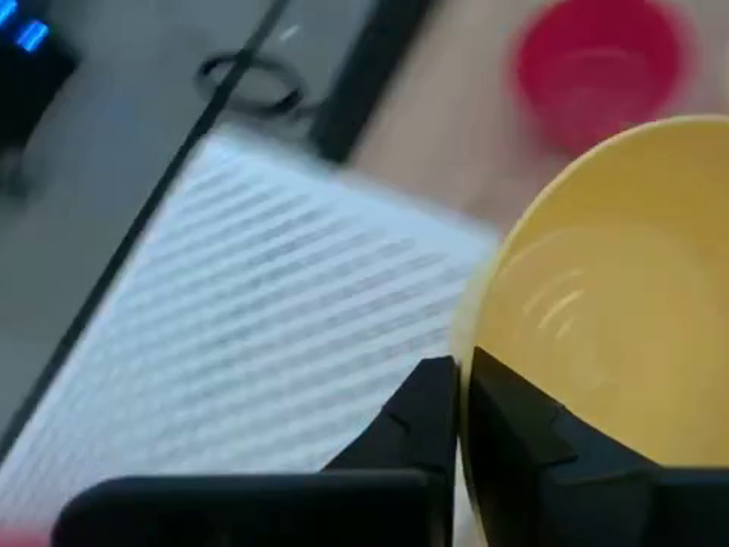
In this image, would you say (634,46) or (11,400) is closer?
(634,46)

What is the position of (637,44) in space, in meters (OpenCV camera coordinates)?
(0.205, -0.172, 0.353)

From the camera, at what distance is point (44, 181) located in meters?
1.909

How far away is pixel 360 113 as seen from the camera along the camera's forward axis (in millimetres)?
418

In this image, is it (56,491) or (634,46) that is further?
(634,46)

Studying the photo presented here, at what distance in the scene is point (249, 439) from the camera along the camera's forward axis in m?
0.220

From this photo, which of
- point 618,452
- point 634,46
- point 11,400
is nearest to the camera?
point 618,452

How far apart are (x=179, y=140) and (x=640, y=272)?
182.2 cm

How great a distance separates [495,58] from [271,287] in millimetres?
293

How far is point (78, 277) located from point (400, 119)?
1611 millimetres

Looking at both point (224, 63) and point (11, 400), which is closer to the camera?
point (11, 400)

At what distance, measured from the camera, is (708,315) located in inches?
5.26

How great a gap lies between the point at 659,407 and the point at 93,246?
1870 mm

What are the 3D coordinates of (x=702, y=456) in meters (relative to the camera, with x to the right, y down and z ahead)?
(0.096, 0.052, 0.130)

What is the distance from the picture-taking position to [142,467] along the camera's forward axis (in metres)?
0.236

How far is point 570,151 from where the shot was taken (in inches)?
13.80

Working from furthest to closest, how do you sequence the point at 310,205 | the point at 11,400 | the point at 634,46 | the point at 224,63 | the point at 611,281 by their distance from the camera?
the point at 224,63
the point at 11,400
the point at 634,46
the point at 310,205
the point at 611,281

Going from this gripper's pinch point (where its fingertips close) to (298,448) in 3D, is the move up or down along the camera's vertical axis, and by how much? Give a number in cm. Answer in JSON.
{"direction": "down", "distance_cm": 5.4}

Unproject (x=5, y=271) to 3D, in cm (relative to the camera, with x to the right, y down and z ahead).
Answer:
(-125.9, -0.8, 182.2)

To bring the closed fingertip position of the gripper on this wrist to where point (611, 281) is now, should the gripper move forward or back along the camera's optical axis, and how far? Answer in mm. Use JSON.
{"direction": "forward", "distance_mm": 23}

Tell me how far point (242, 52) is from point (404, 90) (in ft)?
5.127

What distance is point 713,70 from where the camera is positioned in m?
0.336

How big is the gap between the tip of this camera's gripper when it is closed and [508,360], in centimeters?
2.4

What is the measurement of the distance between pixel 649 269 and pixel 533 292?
0.037m

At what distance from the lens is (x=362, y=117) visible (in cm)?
41.9

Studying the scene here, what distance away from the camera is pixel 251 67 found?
1.730 m

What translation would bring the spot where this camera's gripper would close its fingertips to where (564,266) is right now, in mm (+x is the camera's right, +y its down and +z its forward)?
(35, -22, 20)
